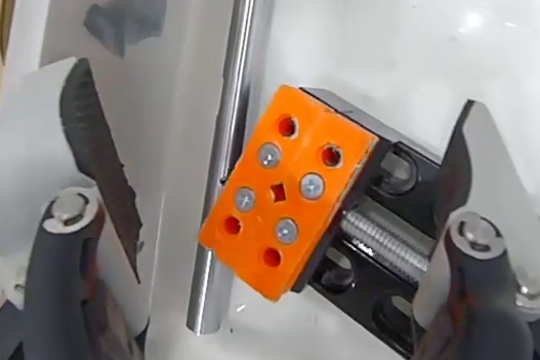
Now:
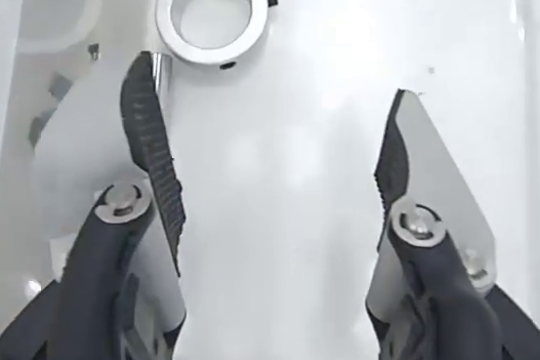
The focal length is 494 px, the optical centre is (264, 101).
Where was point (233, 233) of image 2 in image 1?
hidden
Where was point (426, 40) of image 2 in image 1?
out of view
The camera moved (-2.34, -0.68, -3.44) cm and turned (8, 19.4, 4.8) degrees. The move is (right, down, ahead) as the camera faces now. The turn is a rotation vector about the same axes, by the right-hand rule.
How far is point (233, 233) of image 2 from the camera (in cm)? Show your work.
Same point in image 1: hidden, so can't triangulate
Estimated depth ~ 20.7 cm
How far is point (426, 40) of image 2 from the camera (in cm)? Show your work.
Same point in image 1: out of view, so can't triangulate
Estimated depth ~ 22.0 cm
